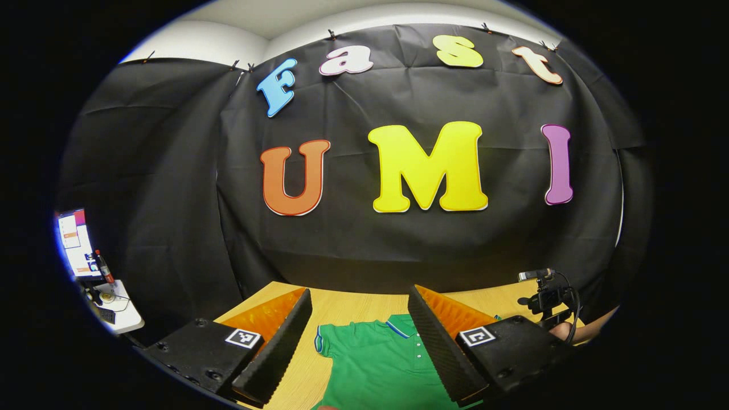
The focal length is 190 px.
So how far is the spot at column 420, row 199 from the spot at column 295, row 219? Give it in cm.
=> 40.0 cm.
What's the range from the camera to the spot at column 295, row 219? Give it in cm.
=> 58.2 cm.
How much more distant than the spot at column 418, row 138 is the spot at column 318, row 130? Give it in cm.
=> 7.9 cm.
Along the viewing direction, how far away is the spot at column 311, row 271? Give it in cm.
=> 59.5 cm.
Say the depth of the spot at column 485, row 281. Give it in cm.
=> 47.1 cm.
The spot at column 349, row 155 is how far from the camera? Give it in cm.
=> 51.5 cm.
